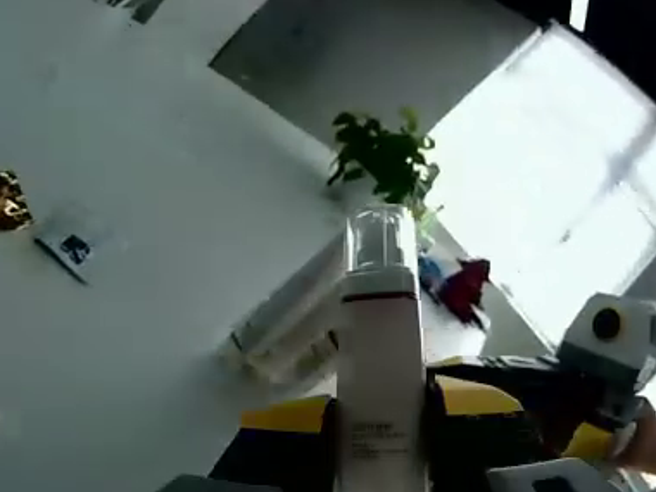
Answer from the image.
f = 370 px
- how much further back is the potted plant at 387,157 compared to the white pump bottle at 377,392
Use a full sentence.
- The potted plant at 387,157 sits deeper in the scene than the white pump bottle at 377,392, by 3.0 ft.
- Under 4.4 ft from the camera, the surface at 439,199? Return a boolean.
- False
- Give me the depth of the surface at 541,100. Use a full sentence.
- Relative to the camera, the surface at 541,100 sits at a depth of 7.2 ft.
